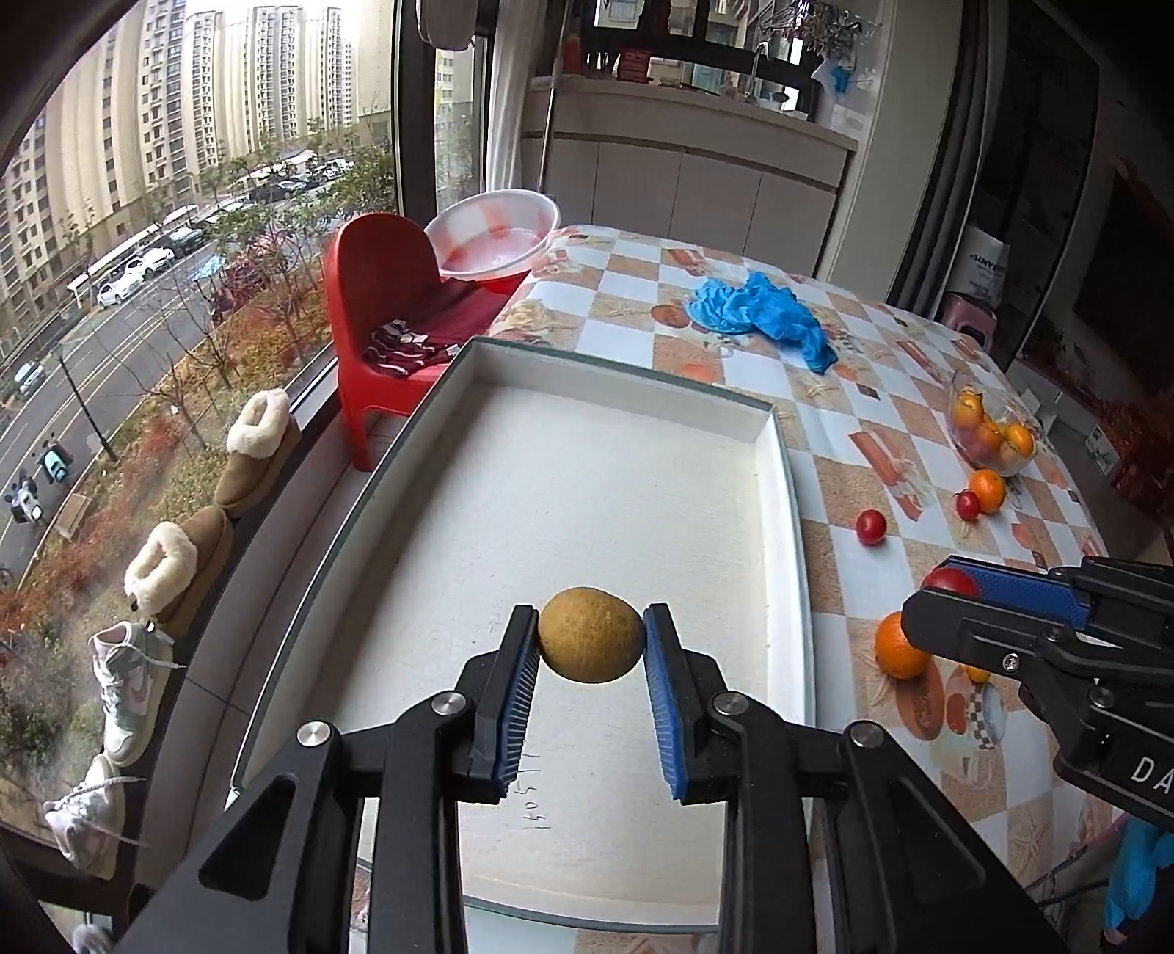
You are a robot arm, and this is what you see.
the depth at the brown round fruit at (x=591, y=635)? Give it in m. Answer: About 0.104 meters.
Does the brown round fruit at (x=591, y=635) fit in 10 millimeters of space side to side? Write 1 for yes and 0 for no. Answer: 0
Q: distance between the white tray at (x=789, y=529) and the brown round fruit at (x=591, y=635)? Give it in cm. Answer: About 15.6 centimeters.
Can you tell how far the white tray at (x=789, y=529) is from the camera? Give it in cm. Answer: About 22.0 centimeters.
